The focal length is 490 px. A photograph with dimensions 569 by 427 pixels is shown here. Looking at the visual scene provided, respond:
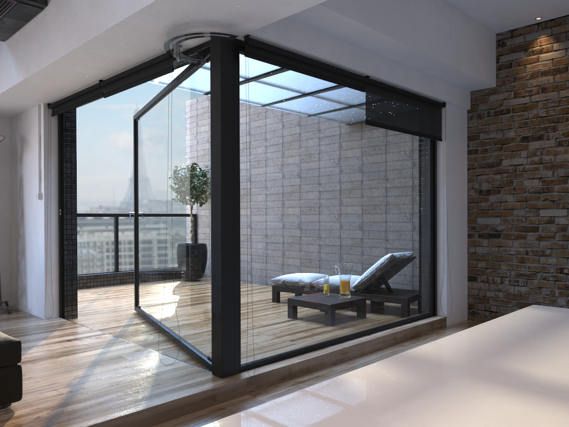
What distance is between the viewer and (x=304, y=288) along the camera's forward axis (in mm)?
3498

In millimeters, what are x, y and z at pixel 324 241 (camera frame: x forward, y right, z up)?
(3653, 295, -152)

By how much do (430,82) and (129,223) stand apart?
5.00 metres

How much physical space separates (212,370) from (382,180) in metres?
2.15

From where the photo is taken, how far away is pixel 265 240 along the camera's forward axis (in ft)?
10.6

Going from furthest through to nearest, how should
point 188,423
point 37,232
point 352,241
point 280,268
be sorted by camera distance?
point 37,232 > point 352,241 > point 280,268 > point 188,423

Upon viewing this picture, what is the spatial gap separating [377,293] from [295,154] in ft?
4.82

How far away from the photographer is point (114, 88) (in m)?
3.80

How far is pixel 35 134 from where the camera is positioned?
483cm

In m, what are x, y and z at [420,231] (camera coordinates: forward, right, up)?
(4.65, 1.29, -0.10)

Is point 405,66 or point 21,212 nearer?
point 405,66

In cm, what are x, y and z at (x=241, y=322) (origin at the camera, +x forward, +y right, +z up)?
(309, -27, -64)

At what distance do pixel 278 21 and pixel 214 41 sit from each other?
43cm

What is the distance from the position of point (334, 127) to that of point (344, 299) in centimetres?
132

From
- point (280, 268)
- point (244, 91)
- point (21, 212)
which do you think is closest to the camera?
point (244, 91)

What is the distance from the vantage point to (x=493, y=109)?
15.9 ft

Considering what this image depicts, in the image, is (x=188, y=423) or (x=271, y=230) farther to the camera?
(x=271, y=230)

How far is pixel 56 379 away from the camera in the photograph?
293 cm

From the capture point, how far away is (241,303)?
3090 millimetres

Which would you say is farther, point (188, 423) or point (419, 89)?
point (419, 89)

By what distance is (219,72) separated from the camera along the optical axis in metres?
2.93

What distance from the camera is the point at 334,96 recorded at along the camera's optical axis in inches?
147

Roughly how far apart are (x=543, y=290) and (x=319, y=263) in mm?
2346
